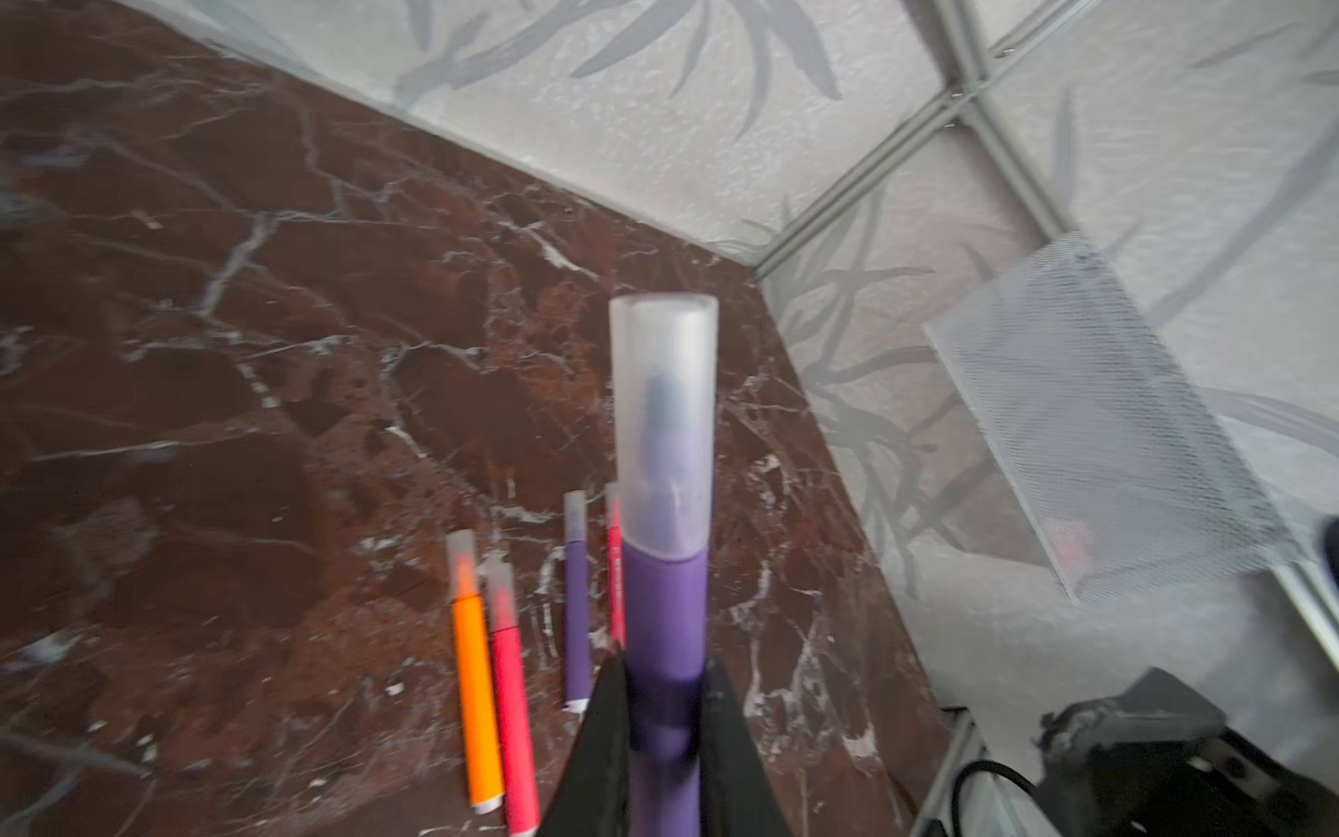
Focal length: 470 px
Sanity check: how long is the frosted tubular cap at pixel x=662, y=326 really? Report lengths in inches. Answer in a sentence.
At its longest, the frosted tubular cap at pixel x=662, y=326 measures roughly 1.5 in.
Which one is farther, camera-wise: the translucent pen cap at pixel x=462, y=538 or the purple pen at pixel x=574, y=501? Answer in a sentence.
Between the translucent pen cap at pixel x=462, y=538 and the purple pen at pixel x=574, y=501, the greater distance from the camera belongs to the purple pen.
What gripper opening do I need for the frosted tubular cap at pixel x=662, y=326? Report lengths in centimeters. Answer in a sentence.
The frosted tubular cap at pixel x=662, y=326 measures 1.5 cm across.
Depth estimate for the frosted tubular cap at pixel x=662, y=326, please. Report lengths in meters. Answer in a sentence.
The camera is separated from the frosted tubular cap at pixel x=662, y=326 by 0.066 m.
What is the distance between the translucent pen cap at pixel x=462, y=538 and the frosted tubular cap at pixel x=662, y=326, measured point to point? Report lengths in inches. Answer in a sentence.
The segment joining the translucent pen cap at pixel x=462, y=538 and the frosted tubular cap at pixel x=662, y=326 has a length of 10.6 in.
